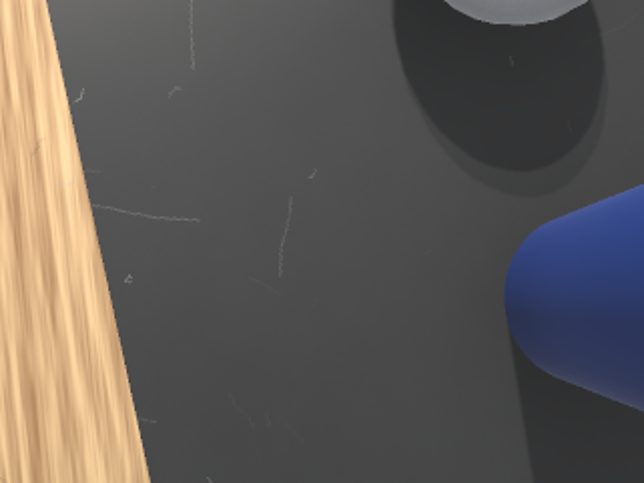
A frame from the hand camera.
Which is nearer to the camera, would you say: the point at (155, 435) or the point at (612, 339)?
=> the point at (612, 339)
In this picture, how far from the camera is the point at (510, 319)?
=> approximately 34.6 centimeters
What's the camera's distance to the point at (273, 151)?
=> approximately 33.1 centimeters
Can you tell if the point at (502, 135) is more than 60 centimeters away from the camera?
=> nope
